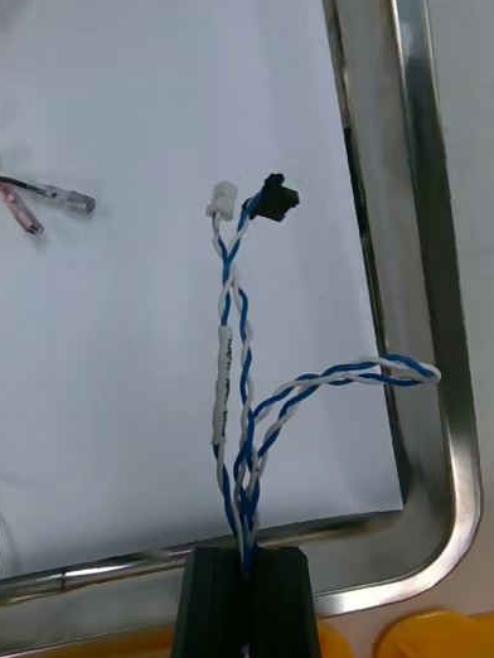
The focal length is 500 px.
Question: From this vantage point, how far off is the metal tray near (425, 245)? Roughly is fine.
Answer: 0.16 m or so.

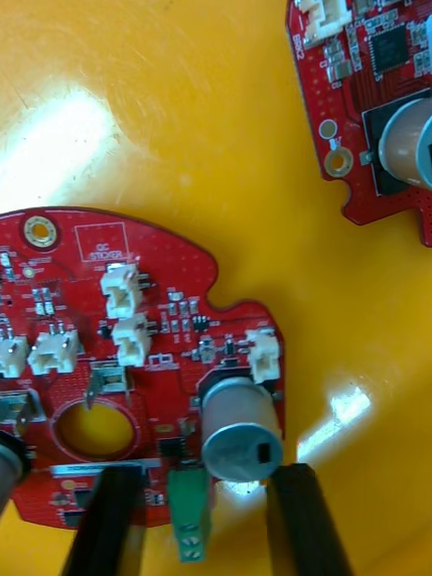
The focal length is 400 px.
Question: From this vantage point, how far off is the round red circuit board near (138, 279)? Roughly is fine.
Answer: 0.08 m or so.

